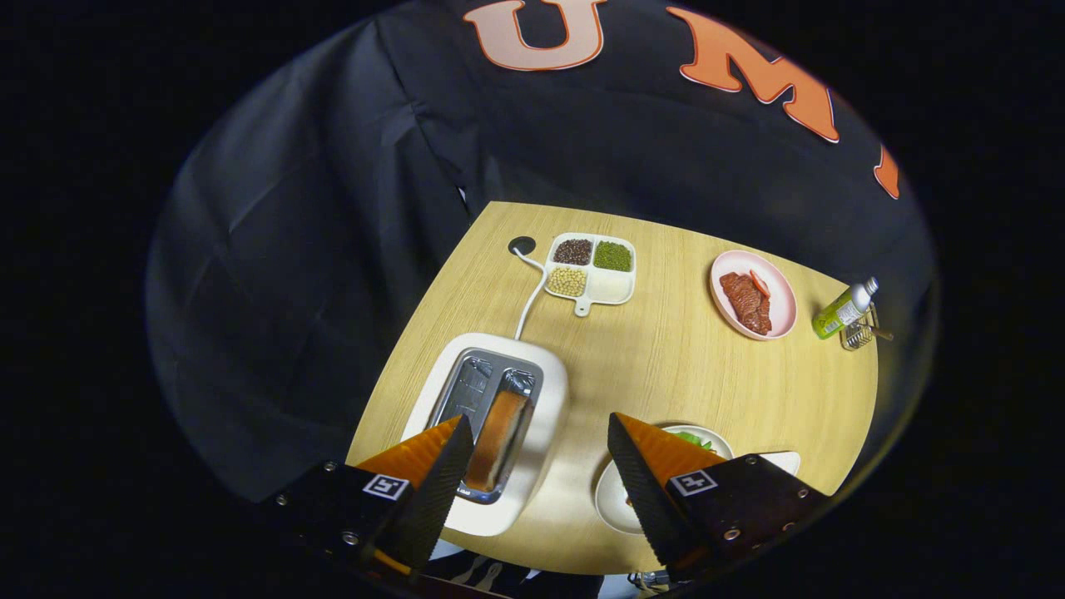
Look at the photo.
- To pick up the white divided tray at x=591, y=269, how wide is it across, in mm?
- 163 mm
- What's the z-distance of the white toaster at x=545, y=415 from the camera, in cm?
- 20.7 cm
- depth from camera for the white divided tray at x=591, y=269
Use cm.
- 47.0 cm
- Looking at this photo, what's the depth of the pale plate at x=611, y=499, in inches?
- 10.3 in
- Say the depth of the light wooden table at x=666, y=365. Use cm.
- 37.7 cm
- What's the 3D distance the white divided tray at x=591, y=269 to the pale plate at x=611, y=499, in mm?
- 418 mm
